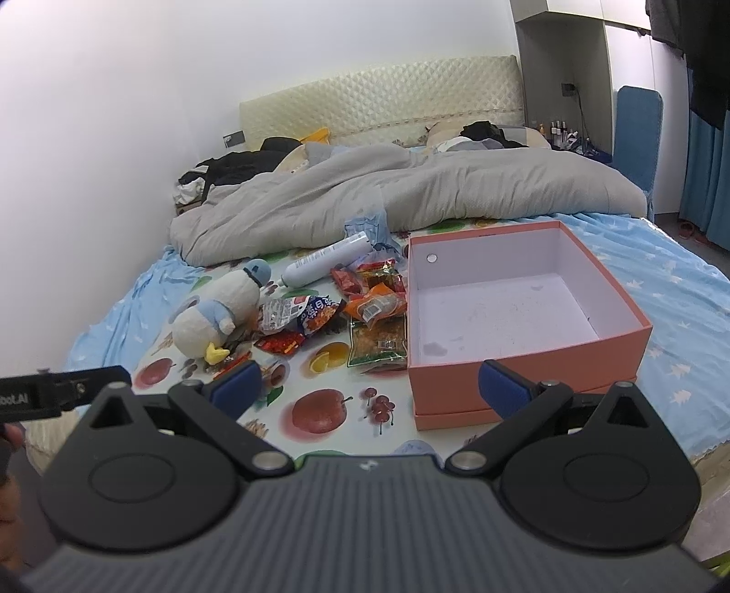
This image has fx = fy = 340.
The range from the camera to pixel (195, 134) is 2.08 metres.
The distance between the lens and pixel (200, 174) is 1.91 metres.
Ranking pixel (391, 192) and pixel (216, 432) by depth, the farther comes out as pixel (391, 192).
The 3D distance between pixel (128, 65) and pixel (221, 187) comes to 1.16 metres.
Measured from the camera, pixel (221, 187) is 1.51 metres away.
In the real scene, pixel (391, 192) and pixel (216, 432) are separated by 0.89 metres, point to point.
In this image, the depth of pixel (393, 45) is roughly 1.72 metres.
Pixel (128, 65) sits 1.35 metres from the camera.
